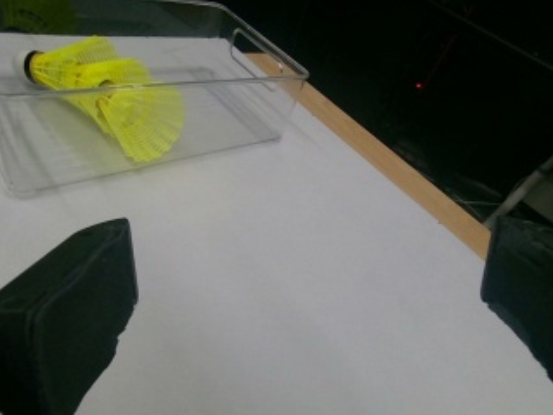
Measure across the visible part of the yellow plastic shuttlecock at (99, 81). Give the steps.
True size ≈ 12.4 cm
Endpoints: (57, 49), (174, 139)
Size in pixels = √((174 − 57)² + (139 − 49)²) = 148 px
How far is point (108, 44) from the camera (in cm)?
31.5
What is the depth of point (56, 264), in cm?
6.8
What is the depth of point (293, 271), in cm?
28.1
